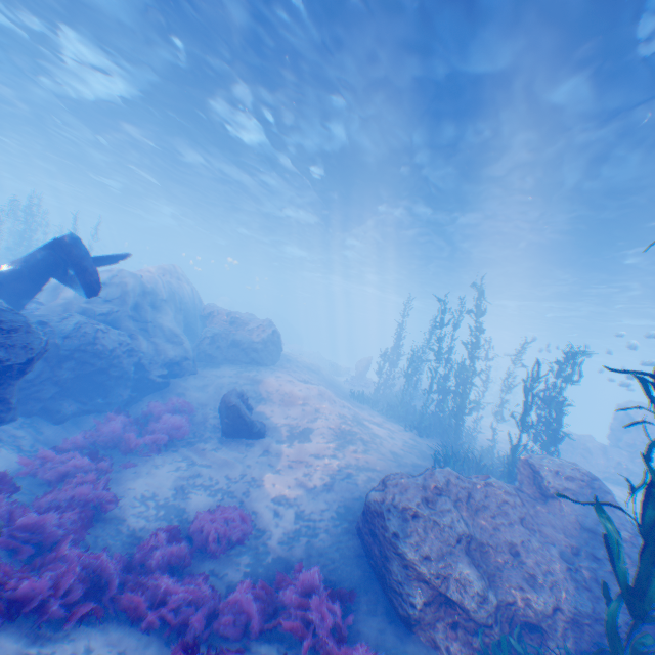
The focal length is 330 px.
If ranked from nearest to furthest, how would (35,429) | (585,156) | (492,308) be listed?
(35,429), (585,156), (492,308)

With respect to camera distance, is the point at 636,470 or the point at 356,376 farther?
the point at 356,376

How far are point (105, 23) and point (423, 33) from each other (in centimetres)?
1203

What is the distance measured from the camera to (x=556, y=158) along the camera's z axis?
1308 cm

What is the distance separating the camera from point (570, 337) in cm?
4522

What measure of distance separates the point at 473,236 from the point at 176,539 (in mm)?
22756

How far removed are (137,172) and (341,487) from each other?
98.6 feet

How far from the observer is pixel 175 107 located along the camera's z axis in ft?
55.2

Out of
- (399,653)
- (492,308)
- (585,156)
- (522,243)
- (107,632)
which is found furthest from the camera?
(492,308)

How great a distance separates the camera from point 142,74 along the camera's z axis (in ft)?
48.9

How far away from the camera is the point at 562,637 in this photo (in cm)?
596

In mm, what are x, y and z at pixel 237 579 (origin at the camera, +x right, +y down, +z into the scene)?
(-1950, 5494, 7133)

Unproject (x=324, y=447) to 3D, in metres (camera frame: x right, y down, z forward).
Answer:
(-0.09, 4.36, 11.88)

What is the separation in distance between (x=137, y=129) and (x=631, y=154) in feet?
81.7

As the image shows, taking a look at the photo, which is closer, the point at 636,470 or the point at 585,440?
the point at 636,470

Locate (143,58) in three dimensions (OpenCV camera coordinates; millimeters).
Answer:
(-7792, -11395, 13891)

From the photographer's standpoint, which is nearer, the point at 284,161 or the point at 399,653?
the point at 399,653

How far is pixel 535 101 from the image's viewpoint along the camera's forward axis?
35.6 feet

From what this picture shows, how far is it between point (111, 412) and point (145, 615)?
765 centimetres

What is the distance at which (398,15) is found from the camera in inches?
368

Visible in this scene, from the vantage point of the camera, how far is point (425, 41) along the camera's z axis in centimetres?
986

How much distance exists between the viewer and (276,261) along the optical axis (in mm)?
48781

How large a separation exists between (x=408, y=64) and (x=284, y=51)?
14.6ft
